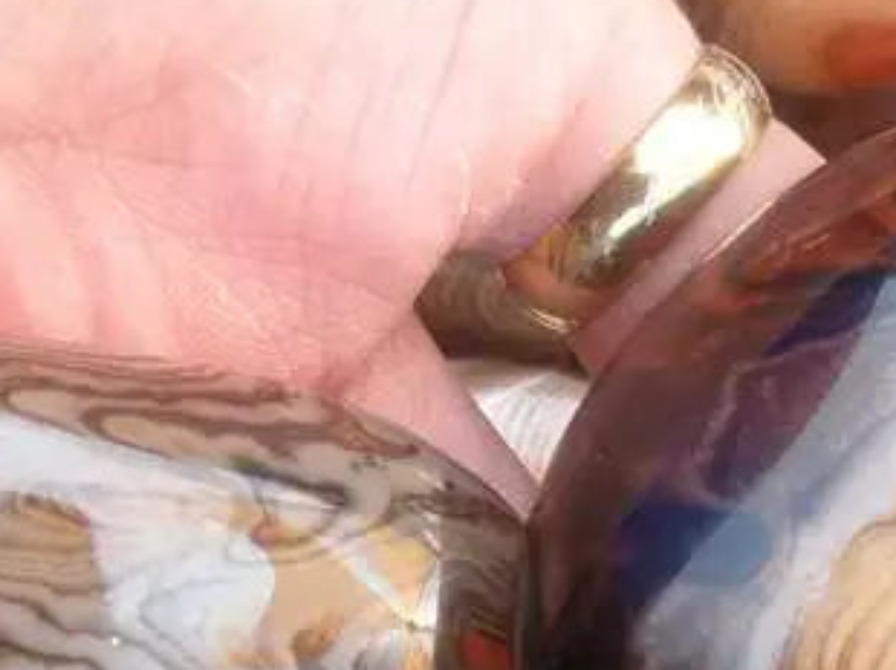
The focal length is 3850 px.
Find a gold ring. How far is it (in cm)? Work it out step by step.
Position in the image: (608, 220)
Endpoints: (458, 342), (761, 88)
Size in pixels = √((761 - 458)² + (342 - 88)²) = 395 px
Actual size ≈ 2.2 cm
Depth = focal length · actual size / size in pixels = 3850 · 2.2 / 395 = 21.4 cm
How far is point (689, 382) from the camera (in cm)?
18.3
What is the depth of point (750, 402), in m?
0.181
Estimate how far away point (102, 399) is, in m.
0.187
